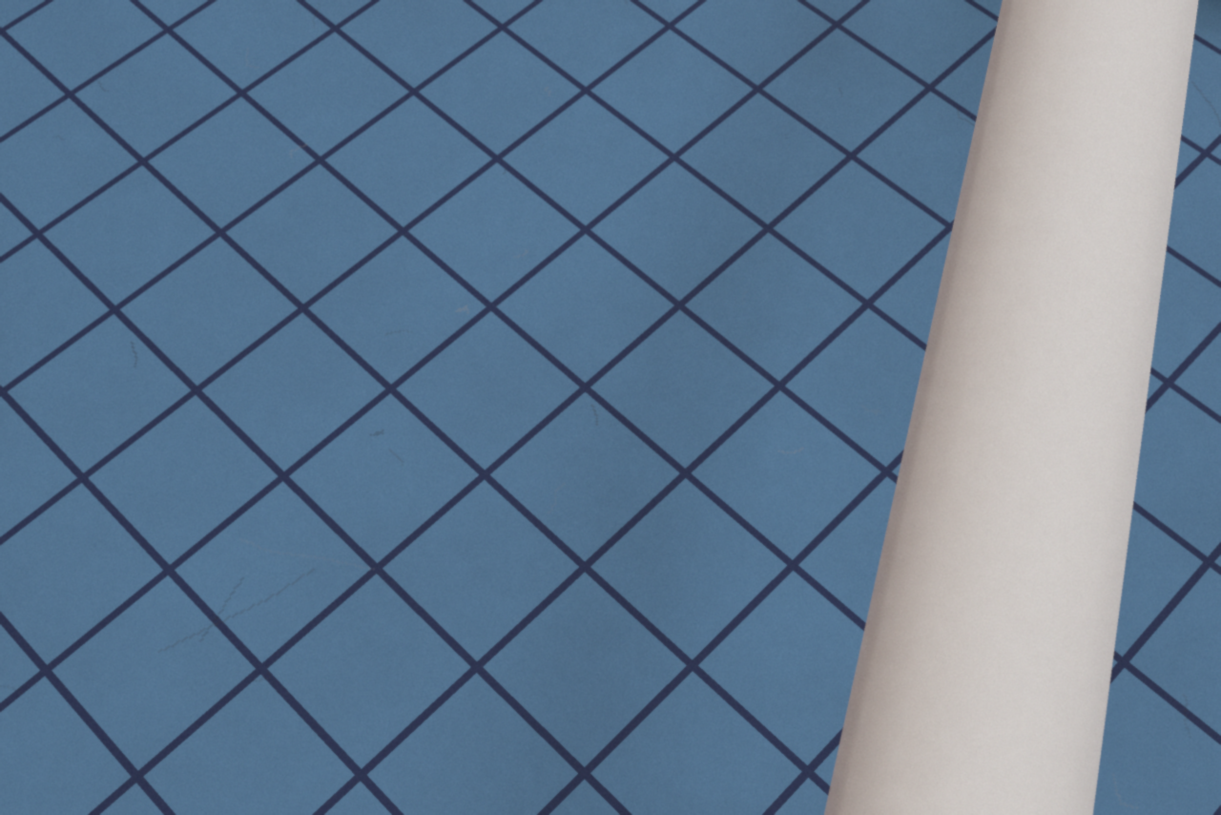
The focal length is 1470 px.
The distance from the camera to pixel (973, 87) is 40.6 centimeters.
The scene depth at pixel (1114, 350) is 11.1 centimeters.
Pixel (985, 673) and pixel (1114, 350) sit about 2.9 centimeters from each other.
Measured from the camera, pixel (301, 749) is 31.5 centimeters away.
